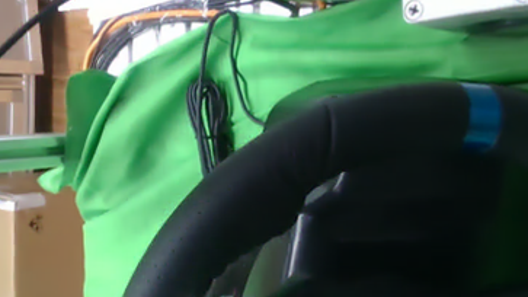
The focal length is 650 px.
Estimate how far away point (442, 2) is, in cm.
35.4
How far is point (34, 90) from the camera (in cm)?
211.5
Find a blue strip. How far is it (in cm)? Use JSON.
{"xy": [485, 124], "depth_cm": 25.1}
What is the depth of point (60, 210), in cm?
174.6
